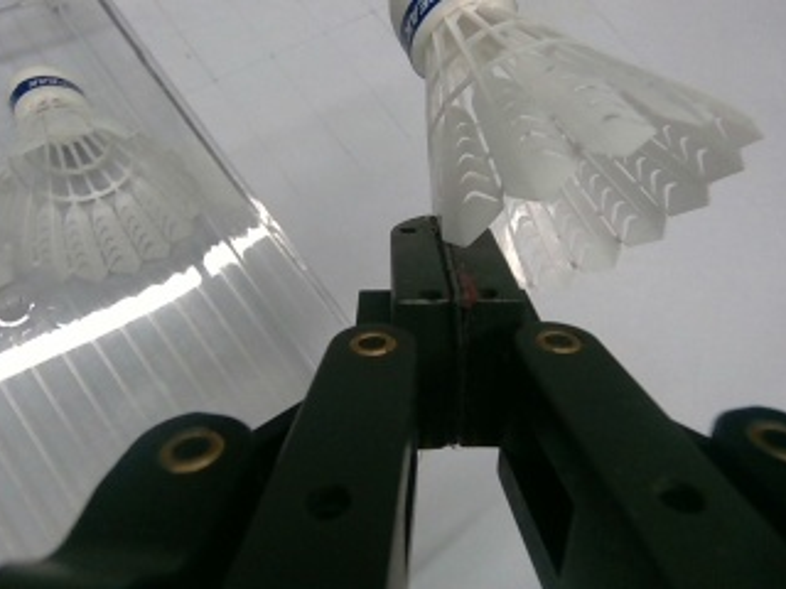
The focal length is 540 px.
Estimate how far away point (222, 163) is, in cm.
22.7
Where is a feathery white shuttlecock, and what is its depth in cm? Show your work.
Pixel: (92, 190)
Endpoints: (21, 266), (124, 126)
Span in the image = √((124 − 21)² + (266 − 126)²) = 174 px
Real span ≈ 6.7 cm
Depth = focal length × real span / span in the image = 540 × 6.7 / 174 = 20.8 cm
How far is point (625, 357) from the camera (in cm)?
24.1
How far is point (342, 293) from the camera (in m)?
0.221
